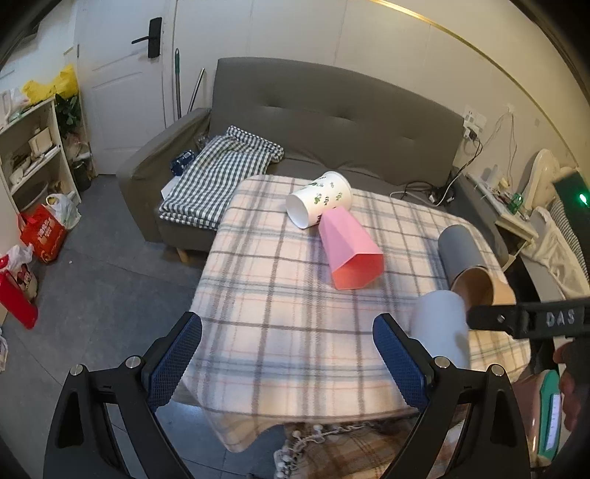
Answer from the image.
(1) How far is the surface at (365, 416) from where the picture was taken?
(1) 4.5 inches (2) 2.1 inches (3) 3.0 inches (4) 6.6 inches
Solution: (4)
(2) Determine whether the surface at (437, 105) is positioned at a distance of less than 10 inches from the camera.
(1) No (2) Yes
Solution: (1)
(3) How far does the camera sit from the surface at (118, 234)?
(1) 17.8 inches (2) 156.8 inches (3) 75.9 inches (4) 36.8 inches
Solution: (4)
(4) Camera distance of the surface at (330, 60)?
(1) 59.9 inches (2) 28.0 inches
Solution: (2)
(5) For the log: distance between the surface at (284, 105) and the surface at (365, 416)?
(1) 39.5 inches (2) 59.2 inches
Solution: (1)
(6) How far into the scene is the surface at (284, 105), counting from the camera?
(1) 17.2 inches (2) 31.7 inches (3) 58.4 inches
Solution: (2)
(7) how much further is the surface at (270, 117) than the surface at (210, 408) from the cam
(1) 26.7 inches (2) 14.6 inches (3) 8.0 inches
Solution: (1)
